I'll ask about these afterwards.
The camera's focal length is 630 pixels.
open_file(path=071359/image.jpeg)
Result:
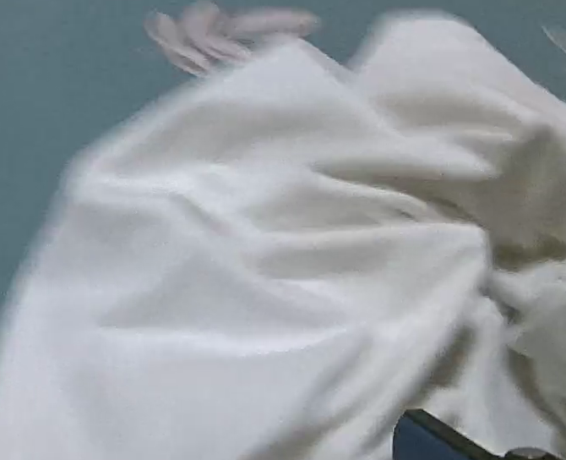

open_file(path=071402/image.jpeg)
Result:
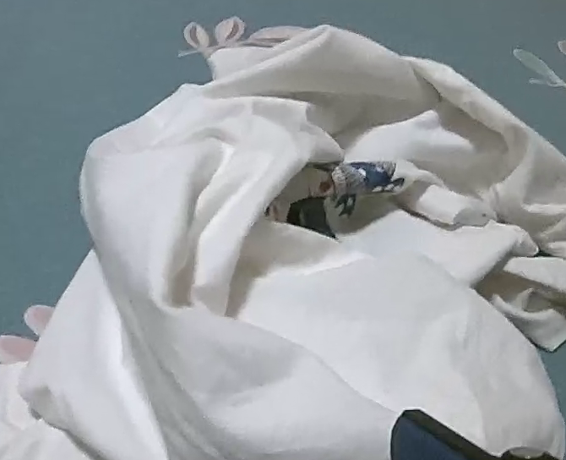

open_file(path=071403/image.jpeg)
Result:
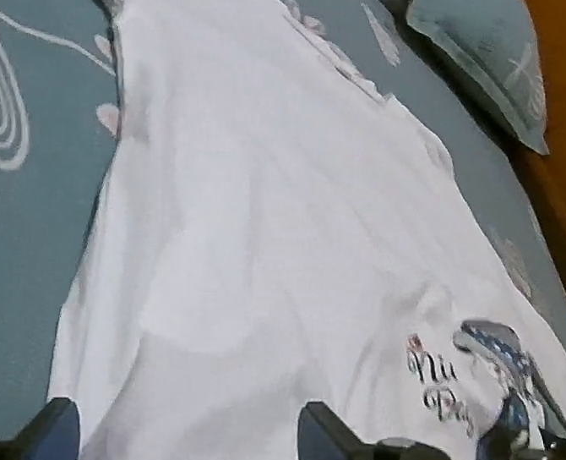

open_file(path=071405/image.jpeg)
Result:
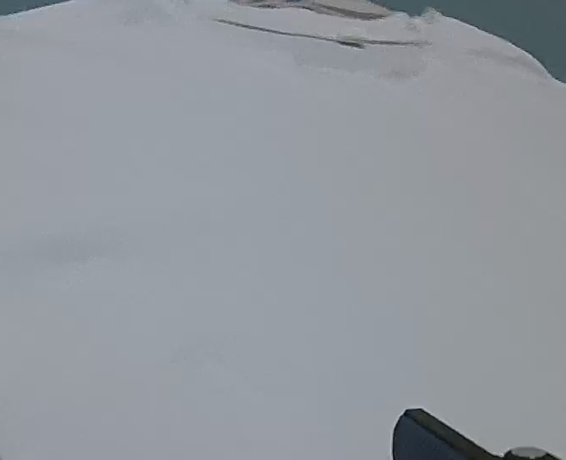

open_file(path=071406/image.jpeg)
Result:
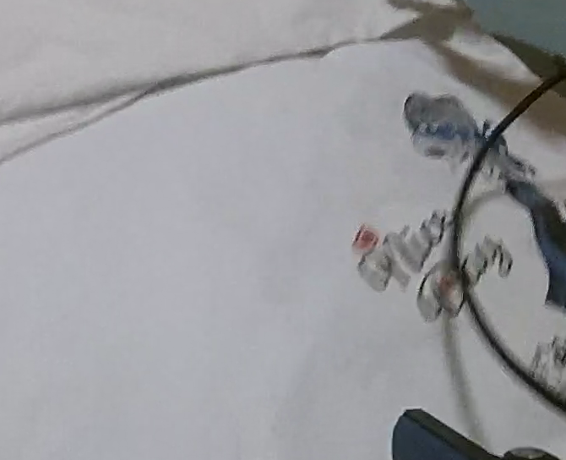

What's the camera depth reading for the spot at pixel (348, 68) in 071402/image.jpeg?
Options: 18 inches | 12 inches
12 inches
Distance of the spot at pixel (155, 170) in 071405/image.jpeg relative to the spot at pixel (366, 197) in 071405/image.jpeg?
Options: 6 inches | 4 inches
4 inches
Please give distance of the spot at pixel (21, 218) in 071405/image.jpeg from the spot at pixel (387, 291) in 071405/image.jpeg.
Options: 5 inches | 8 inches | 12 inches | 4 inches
5 inches
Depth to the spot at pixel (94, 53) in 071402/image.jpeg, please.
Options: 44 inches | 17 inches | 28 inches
17 inches
